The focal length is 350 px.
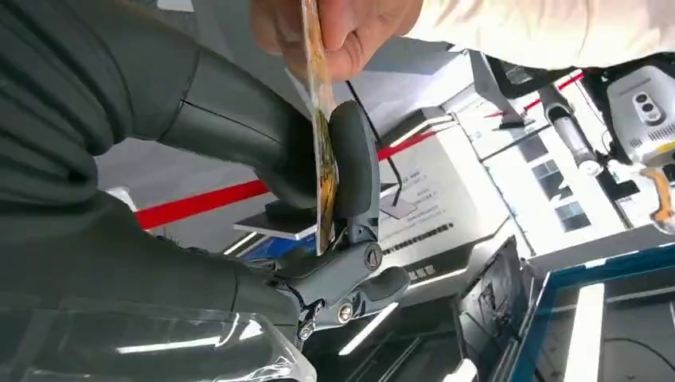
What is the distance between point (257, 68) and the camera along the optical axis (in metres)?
1.150

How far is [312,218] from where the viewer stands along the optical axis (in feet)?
3.271

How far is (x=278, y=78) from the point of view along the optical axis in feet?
3.882
